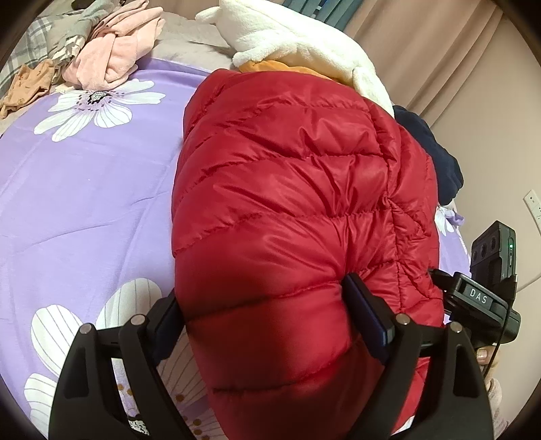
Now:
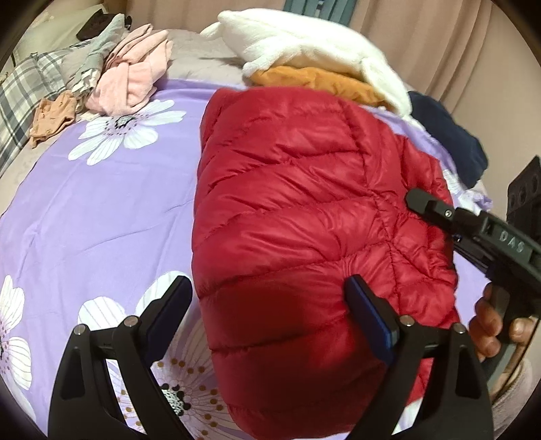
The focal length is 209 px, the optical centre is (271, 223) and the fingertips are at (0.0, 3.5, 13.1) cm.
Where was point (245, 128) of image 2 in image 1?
[257, 110]
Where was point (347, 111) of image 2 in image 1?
[372, 111]
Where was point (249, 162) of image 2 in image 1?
[264, 150]
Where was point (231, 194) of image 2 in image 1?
[239, 186]
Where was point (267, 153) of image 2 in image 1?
[288, 142]
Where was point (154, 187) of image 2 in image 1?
[120, 173]
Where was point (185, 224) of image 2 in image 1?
[155, 220]
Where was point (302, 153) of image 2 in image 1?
[325, 150]
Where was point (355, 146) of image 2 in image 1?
[379, 150]
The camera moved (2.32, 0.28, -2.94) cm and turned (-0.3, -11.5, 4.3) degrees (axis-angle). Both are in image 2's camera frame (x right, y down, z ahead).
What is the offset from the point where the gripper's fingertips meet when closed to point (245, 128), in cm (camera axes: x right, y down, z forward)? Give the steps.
In image 1: (257, 110)
Lens distortion: large, but it has little effect on this depth
Corrected for the turn = (257, 110) rotated by (0.3, 11.5, -4.3) degrees = (291, 108)
Disparity in x = 291 − 245 = 46 px
Pixels from centre = 291 − 271 = 20 px
Depth = (focal length × move right − pixels from centre × move ahead) ÷ disparity = (209 × 2.32 − 20 × (-2.94)) ÷ 46 = (484.88 − (-58.8)) ÷ 46 = 543.68 ÷ 46 = 11.8 cm
Right of the camera ≈ -1.6 cm
Down from the camera ≈ -5.8 cm
Offset = (right, down, depth) − fingertips = (-1.6, -5.8, 11.8) − (0.0, 3.5, 13.1) = (-1.6, -9.3, -1.3) cm
Between the fingers? no
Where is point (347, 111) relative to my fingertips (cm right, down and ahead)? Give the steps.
In image 1: (372, 111)
Lens distortion: too large to triangulate
Depth by eye ≈ 11.7 cm
Right of the camera ≈ 5.0 cm
Down from the camera ≈ -7.3 cm
Offset = (right, down, depth) − fingertips = (5.0, -7.3, 11.7) − (0.0, 3.5, 13.1) = (5.0, -10.8, -1.4) cm
Between the fingers? no
